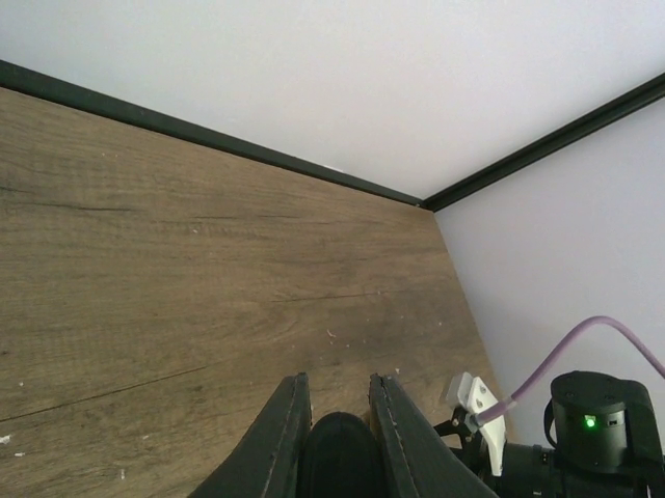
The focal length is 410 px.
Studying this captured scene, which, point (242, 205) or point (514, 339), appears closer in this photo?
point (242, 205)

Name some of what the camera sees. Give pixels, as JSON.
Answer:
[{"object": "remote control", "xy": [338, 457]}]

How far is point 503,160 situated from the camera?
2.620 feet

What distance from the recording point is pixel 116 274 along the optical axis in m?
0.30

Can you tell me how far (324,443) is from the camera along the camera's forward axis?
0.07 metres

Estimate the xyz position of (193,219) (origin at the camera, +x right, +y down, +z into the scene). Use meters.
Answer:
(-0.131, -0.030, 0.373)

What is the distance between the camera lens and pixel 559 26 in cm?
46.8

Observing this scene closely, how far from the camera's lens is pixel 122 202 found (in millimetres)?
325

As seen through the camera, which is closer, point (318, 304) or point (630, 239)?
point (318, 304)

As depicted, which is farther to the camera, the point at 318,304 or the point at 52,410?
the point at 318,304

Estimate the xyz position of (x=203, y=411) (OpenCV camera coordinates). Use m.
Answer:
(-0.101, 0.120, 0.306)

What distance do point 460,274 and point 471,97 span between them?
40.2 cm

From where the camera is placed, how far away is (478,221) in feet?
2.76

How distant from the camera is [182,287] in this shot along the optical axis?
33.5cm

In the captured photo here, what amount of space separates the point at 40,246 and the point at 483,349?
0.71 metres

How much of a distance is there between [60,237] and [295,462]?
0.29 metres

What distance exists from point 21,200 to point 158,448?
190 mm

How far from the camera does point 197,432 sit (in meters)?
0.30
